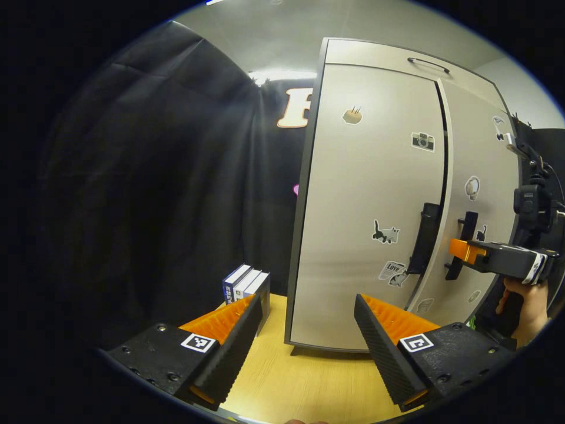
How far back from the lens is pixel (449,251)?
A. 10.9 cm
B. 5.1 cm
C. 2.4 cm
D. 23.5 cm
D. 23.5 cm
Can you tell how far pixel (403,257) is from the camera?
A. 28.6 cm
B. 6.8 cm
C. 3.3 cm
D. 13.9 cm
A. 28.6 cm
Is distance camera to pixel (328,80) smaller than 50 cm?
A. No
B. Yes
B. Yes
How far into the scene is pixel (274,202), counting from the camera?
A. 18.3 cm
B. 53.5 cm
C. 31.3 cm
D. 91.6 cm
D. 91.6 cm
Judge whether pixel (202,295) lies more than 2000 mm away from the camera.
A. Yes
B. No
B. No
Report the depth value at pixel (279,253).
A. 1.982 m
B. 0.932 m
B. 0.932 m
